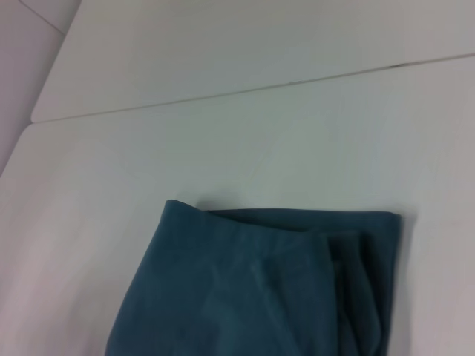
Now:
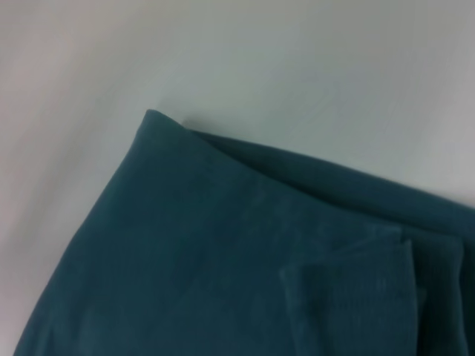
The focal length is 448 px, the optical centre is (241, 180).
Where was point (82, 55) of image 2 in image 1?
[72, 236]
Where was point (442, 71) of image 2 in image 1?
[267, 195]
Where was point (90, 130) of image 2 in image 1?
[82, 286]
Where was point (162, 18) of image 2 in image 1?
[118, 199]
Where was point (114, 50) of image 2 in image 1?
[92, 228]
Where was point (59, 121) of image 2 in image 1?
[62, 286]
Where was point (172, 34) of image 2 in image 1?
[125, 208]
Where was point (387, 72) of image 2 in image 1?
[241, 202]
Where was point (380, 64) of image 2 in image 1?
[237, 199]
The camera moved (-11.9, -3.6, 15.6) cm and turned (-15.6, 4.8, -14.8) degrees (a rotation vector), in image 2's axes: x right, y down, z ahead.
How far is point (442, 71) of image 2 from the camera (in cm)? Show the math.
Match in image 1: (267, 195)
Lens distortion: small
Without the rotation = (267, 195) rotated by (15.6, -4.8, 14.8) degrees = (241, 74)
Parallax in x = 241 - 442 = -201 px
Pixels from centre = 241 - 241 = 0 px
Depth = (focal length × move right - pixels from centre × move ahead) / parallax = (448 × (-11.9) - 0 × 15.6) / (-201) = (-5331.2 - 0) / (-201) = -5331.2 / (-201) = 26.5 cm
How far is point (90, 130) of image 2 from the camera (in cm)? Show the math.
Match in image 1: (82, 286)
Lens distortion: small
Without the rotation = (82, 286) rotated by (15.6, -4.8, 14.8) degrees = (34, 115)
Parallax in x = 34 - 90 = -56 px
Pixels from centre = 34 - 241 = -207 px
Depth = (focal length × move right - pixels from centre × move ahead) / parallax = (448 × (-11.9) - (-207) × 15.6) / (-56) = (-5331.2 - (-3229.2)) / (-56) = -2102 / (-56) = 37.5 cm
